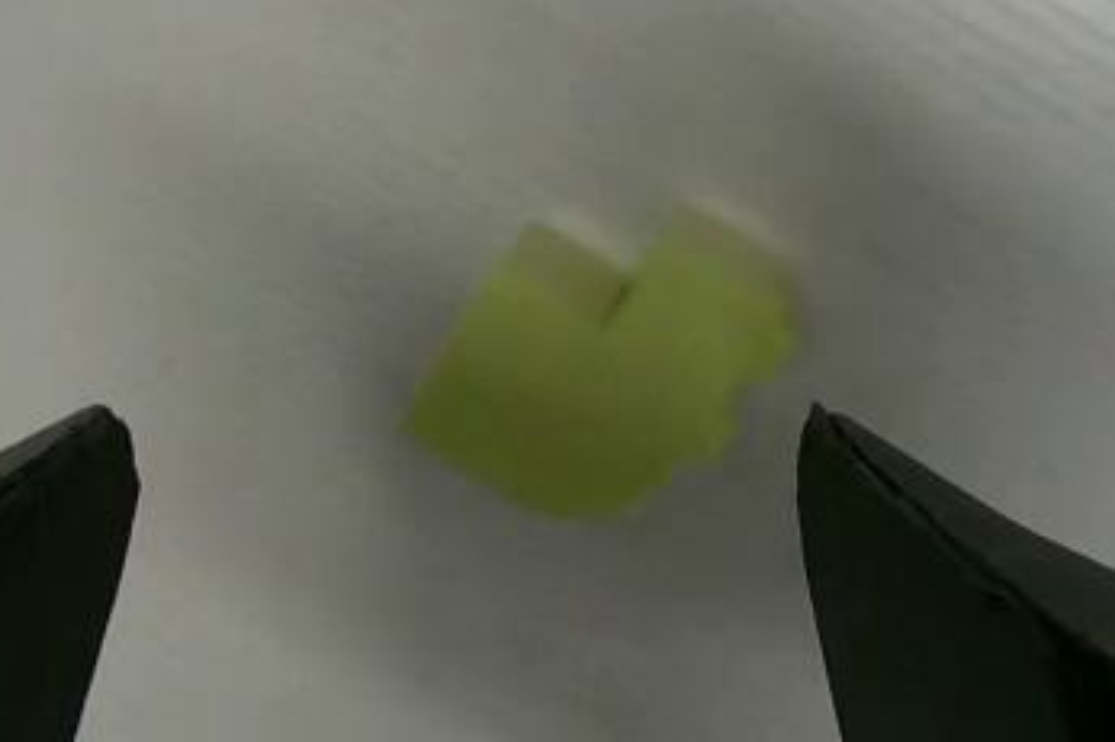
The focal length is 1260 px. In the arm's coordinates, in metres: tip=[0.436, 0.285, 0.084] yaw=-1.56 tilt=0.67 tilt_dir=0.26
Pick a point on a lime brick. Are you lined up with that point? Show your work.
Lime brick: pixel (605, 371)
Where the gripper would land, going straight down: (521, 354)
Error right in the picture: about 0.012 m
Error up in the picture: about -0.002 m
Picture right, in the arm's axes = (cos(yaw), sin(yaw)) = (cos(-1.56), sin(-1.56)) = (0.011, -1.000)
Picture up, in the arm's axes = (-sin(yaw), cos(yaw)) = (1.000, 0.011)
Move = error right * picture right + error up * picture up = 0.012 * (0.011, -1.000) + (-0.002) * (1.000, 0.011) = (-0.002, -0.012) m
Target = tip + move = (0.436, 0.285) + (-0.002, -0.012) = (0.434, 0.273) m
Distance to move = sqrt((-0.002)^2 + (-0.012)^2) = 0.012 m
Lined up (within 0.02 m)? 0.012 < 0.02, so yes
